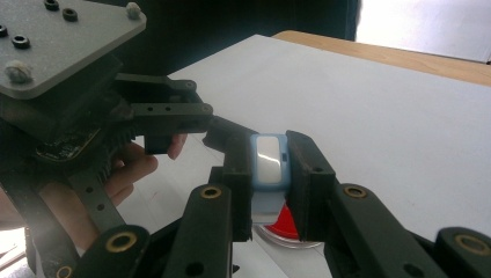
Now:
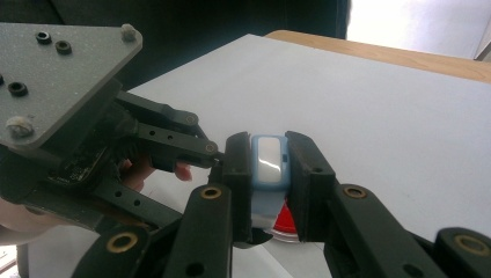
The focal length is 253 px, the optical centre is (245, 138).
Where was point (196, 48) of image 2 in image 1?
[204, 47]
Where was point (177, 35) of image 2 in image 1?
[185, 34]
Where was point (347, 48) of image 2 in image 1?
[356, 50]
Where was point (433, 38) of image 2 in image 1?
[445, 40]
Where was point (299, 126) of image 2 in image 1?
[301, 128]
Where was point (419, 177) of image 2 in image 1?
[425, 185]
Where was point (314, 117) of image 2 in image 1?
[319, 120]
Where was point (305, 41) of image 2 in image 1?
[312, 42]
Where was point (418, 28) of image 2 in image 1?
[430, 29]
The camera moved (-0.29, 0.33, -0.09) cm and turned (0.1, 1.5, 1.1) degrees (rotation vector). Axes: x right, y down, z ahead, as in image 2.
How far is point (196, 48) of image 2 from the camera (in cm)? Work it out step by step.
Same point in image 1: (204, 47)
Lens distortion: small
With the camera's turn undone = (204, 47) rotated by (-0.1, -1.5, -1.1) degrees = (195, 48)
Parallax in x = 195 - 196 = -1 px, too small to triangulate
Depth by eye ≈ 126.8 cm
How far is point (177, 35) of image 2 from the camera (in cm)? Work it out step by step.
Same point in image 1: (185, 34)
Lens distortion: small
With the camera's turn undone = (185, 34) rotated by (-0.1, -1.5, -1.1) degrees = (176, 35)
Parallax in x = 176 - 177 = -1 px, too small to triangulate
Depth by eye ≈ 119.0 cm
